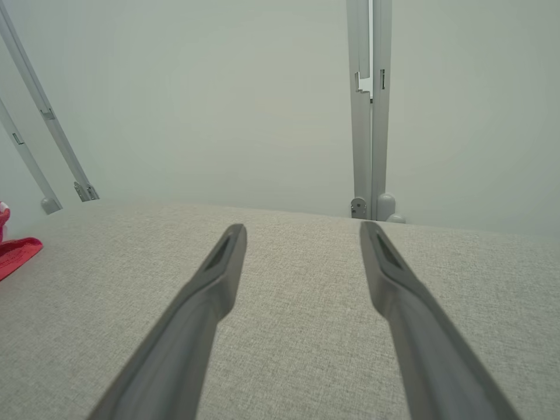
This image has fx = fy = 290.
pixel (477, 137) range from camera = 19.8 in
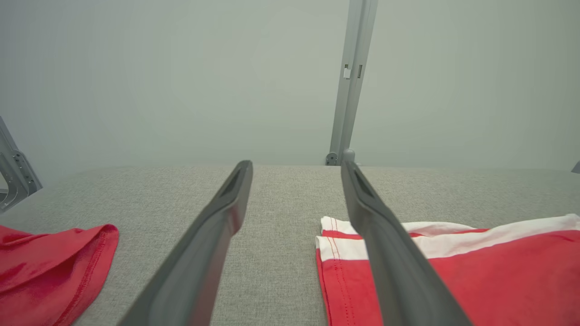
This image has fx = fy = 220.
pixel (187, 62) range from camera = 21.9 in
